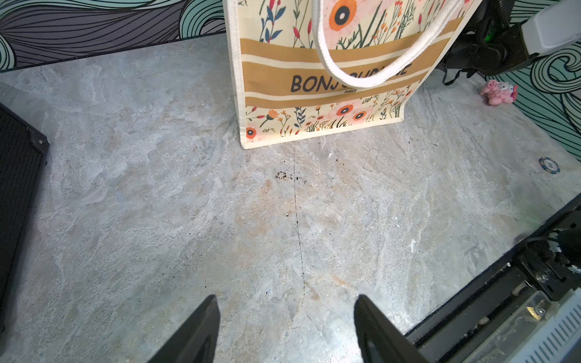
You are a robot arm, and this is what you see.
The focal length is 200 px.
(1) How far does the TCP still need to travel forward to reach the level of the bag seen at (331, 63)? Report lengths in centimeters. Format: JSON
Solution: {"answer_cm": 20.0}
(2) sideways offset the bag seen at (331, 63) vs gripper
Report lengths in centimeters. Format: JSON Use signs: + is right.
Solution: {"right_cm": 5.1}
